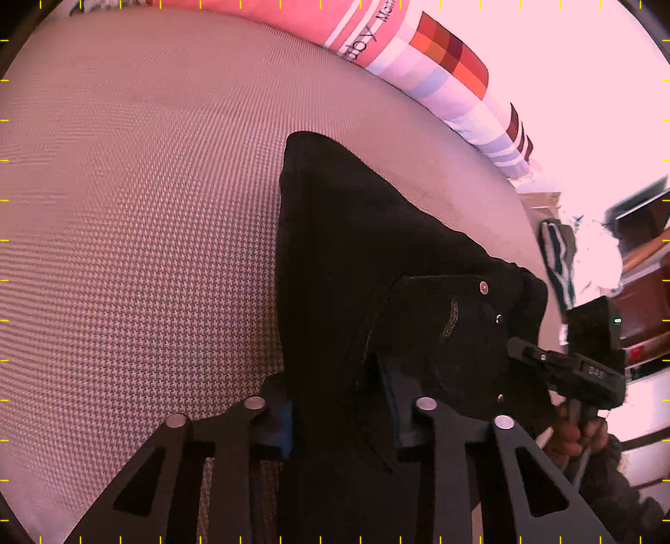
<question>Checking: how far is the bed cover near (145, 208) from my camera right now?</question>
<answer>about 11.0 centimetres</answer>
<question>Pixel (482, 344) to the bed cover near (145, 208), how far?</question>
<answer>about 24.1 centimetres</answer>
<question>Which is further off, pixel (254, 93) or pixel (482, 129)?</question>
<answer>pixel (482, 129)</answer>
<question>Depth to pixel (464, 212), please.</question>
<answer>about 30.4 centimetres</answer>
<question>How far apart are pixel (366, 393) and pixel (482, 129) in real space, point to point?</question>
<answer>about 51.8 centimetres</answer>
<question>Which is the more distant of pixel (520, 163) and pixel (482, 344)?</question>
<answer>pixel (520, 163)</answer>
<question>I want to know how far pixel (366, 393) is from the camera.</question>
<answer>about 10.7 centimetres</answer>
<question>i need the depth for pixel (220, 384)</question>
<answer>about 10.5 centimetres</answer>
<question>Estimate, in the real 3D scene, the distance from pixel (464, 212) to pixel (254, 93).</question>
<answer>about 27.3 centimetres</answer>
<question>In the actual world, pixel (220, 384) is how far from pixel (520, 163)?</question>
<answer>about 70.8 centimetres</answer>
